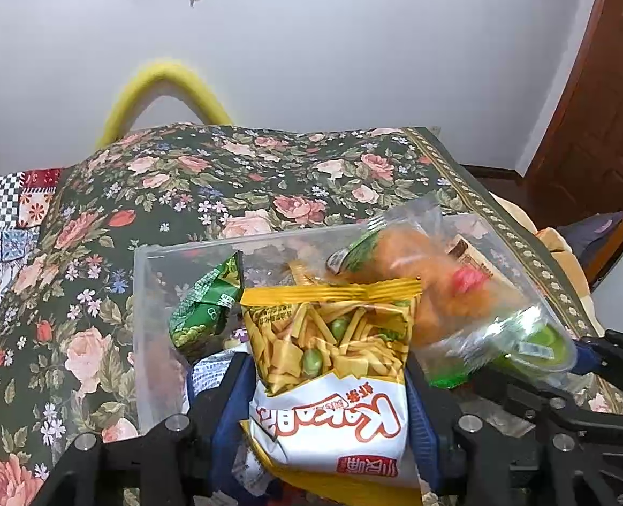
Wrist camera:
Range to point (x=290, y=175) in inches? A rough figure will do. Digits only.
18

what's the real distance the flower-patterned bedspread at (x=75, y=316) to point (x=434, y=315)
(in inches) A rough figure will do. Digits only.
10

Using depth, how far is point (x=90, y=424) from the small green packet at (x=206, y=308) in inches? A rough figure will do. Digits only.
5

Depth comparison between point (x=505, y=98) and point (x=268, y=459): which is farther?
point (x=505, y=98)

